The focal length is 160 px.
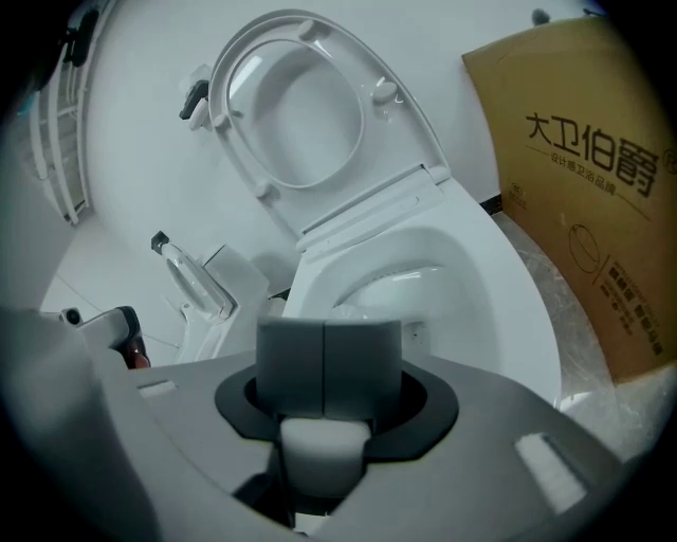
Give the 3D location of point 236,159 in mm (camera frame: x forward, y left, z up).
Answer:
(285, 234, 242)

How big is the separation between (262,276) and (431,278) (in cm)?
73.1

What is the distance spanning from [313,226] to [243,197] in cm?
50.8

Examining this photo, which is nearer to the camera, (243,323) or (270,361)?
(270,361)

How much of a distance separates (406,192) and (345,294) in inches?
9.54

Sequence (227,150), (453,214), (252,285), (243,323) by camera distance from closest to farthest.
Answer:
1. (453,214)
2. (227,150)
3. (243,323)
4. (252,285)

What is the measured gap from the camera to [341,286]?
33.8 centimetres

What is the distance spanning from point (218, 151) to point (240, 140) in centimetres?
42.2

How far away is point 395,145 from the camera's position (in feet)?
0.755

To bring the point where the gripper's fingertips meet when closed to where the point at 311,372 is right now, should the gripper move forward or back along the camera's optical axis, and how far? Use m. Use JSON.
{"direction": "back", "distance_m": 0.049}

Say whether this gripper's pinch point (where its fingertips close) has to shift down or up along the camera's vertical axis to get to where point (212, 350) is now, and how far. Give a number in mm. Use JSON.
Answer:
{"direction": "down", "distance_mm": 364}

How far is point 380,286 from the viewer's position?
1.199 feet

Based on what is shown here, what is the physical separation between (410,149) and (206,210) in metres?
0.948

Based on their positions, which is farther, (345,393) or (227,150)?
(227,150)

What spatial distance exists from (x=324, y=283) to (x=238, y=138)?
1.192ft

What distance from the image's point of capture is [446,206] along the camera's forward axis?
20.6cm

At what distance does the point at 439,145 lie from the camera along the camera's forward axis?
7.97 inches

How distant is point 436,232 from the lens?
202 mm

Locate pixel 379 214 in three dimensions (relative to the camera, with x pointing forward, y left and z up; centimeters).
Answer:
(28.0, -7.3, 9.5)

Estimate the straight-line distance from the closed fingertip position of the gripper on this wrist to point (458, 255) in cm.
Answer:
18.1

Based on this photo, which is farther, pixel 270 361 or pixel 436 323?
pixel 436 323

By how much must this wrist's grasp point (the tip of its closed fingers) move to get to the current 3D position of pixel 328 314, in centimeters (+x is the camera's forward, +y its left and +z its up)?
(21.1, 1.6, -4.7)

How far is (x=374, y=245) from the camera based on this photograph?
29.1cm

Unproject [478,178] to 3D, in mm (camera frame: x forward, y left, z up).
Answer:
(467, -554, 350)

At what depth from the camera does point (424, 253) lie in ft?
0.856

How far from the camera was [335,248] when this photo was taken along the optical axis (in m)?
0.318

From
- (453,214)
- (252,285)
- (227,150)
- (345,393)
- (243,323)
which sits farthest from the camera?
(252,285)
